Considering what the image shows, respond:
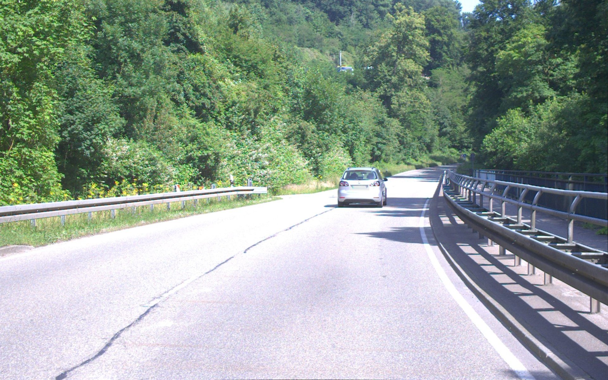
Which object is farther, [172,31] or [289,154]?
[289,154]

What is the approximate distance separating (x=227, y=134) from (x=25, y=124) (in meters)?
27.9

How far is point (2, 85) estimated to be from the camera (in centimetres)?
2741

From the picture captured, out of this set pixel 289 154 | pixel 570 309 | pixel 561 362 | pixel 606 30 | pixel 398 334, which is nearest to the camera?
pixel 561 362

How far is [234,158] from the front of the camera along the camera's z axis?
198 ft

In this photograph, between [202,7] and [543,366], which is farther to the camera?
[202,7]

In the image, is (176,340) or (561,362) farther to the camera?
(176,340)

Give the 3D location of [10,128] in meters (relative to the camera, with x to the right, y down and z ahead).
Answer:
(-7.98, -1.58, 29.73)

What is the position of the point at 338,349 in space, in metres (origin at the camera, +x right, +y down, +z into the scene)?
(0.31, 1.36, 9.14)

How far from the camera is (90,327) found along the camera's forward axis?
10145 mm

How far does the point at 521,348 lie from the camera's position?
9419mm

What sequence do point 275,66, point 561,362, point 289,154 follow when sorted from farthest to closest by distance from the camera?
point 275,66
point 289,154
point 561,362

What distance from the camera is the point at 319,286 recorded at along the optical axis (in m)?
13.9

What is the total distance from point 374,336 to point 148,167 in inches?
1526

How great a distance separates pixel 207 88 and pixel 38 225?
41255mm

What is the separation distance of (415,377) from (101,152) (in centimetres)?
3628

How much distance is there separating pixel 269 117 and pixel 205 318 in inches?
2193

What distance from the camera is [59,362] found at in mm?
8411

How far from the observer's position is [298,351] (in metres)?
9.03

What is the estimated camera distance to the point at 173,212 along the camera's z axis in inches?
1217

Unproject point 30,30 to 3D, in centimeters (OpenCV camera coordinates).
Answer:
(-632, -360, 2528)

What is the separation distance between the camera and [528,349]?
9473mm

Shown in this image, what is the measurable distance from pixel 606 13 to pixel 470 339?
27.6 meters
